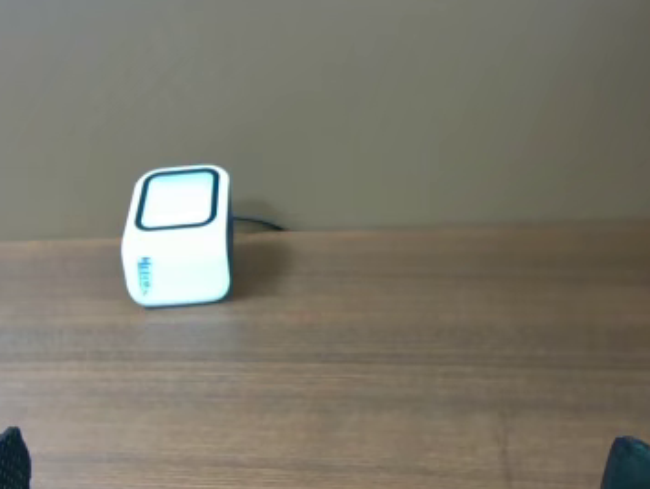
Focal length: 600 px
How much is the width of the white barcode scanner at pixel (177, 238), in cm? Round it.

9cm

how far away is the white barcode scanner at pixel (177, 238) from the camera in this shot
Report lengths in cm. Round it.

50cm

